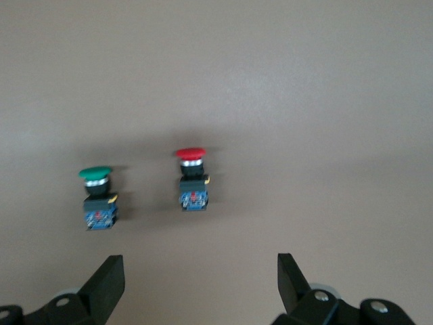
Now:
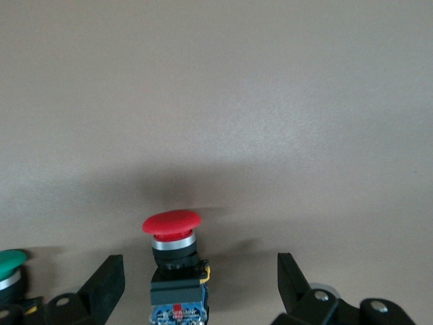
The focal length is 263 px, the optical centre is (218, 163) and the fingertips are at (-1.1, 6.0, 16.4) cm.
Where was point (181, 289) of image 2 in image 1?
[195, 185]
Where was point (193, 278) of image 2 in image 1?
[201, 180]
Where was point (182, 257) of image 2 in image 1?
[196, 170]
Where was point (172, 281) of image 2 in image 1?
[191, 181]
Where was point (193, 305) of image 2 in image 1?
[201, 193]
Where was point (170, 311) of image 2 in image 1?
[189, 195]
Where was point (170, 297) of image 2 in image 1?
[189, 188]
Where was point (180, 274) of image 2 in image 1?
[194, 178]
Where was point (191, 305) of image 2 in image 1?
[200, 192]
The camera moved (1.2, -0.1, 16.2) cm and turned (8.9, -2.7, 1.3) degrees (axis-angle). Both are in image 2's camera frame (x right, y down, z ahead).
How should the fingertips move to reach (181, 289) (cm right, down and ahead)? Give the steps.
Same point in image 1: (195, 185)
Lens distortion: small
Corrected for the turn = (195, 185) rotated by (-8.9, 2.7, -1.3) degrees = (208, 227)
Shift in y = 227 − 289 = -62 px
Pixels from centre = 227 − 163 = 64 px
Depth = (focal length × move down − pixels from centre × move ahead) / shift = (263 × (-0.1) − 64 × 16.2) / (-62) = (-26.3 − 1036.8) / (-62) = -1063.1 / (-62) = 17.1 cm
Right of the camera = (x − centre x) × depth / focal length = (181 − 218) × 17.1 / 263 = -2.4 cm
Down from the camera = (y − centre y) × depth / focal length = (289 − 163) × 17.1 / 263 = 8.2 cm
Offset = (right, down, depth) − fingertips = (-2.4, 8.2, 17.1) − (-1.1, 6.0, 16.4) = (-1.3, 2.2, 0.7) cm
Between the fingers? no
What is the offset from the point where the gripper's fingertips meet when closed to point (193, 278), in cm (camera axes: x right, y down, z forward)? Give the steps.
Same point in image 1: (201, 180)
Lens distortion: small
Corrected for the turn = (201, 180) rotated by (-8.9, 2.7, -1.3) degrees = (214, 222)
Shift in y = 222 − 278 = -56 px
Pixels from centre = 222 − 163 = 59 px
Depth = (focal length × move down − pixels from centre × move ahead) / shift = (263 × (-0.1) − 59 × 16.2) / (-56) = (-26.3 − 955.8) / (-56) = -982.1 / (-56) = 17.5 cm
Right of the camera = (x − centre x) × depth / focal length = (193 − 218) × 17.5 / 263 = -1.7 cm
Down from the camera = (y − centre y) × depth / focal length = (278 − 163) × 17.5 / 263 = 7.7 cm
Offset = (right, down, depth) − fingertips = (-1.7, 7.7, 17.5) − (-1.1, 6.0, 16.4) = (-0.6, 1.7, 1.1) cm
Between the fingers? no
